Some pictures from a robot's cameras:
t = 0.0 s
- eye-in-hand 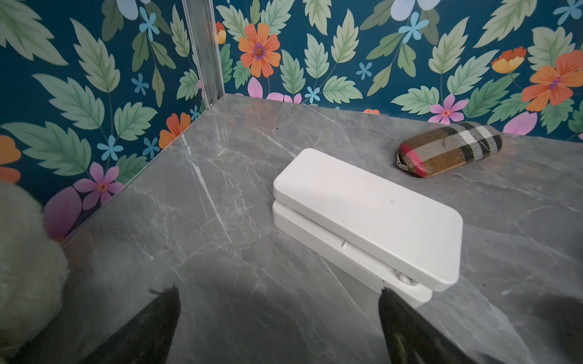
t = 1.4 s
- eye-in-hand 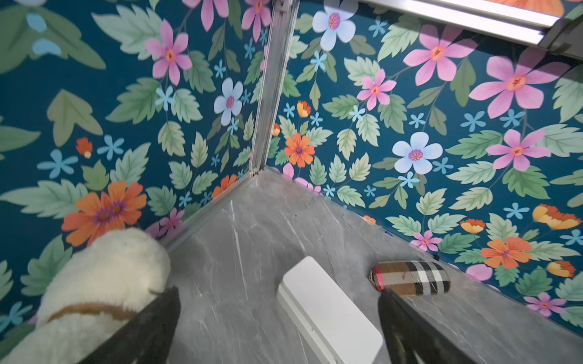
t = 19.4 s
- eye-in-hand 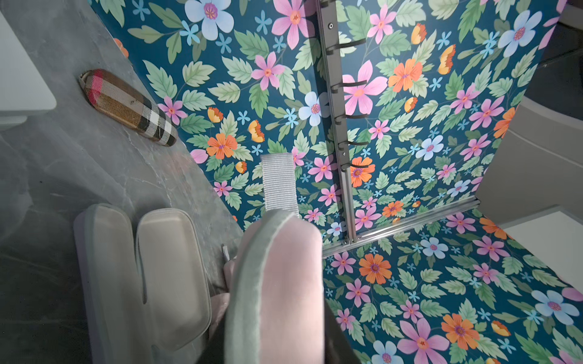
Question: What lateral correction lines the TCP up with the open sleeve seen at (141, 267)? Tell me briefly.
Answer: Close to 0.186 meters left.

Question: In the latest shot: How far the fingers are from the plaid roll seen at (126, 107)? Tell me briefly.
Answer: roughly 0.334 meters

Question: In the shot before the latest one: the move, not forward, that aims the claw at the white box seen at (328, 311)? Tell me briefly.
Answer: Roughly 0.064 meters right and 0.183 meters down.

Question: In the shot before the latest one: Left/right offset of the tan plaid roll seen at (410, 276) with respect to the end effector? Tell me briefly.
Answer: Roughly 0.234 meters right.

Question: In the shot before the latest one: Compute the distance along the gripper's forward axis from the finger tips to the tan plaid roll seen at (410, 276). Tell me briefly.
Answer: 0.195 meters or so.

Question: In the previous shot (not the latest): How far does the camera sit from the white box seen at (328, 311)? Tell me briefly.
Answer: Its depth is about 0.277 meters.

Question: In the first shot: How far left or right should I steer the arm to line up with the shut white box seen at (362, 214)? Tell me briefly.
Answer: Probably 0.063 meters right.

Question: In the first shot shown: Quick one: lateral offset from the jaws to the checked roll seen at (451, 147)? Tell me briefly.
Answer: 0.214 meters right, roughly.

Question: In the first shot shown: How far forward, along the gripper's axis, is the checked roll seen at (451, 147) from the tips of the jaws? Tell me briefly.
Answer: Something like 0.185 meters.

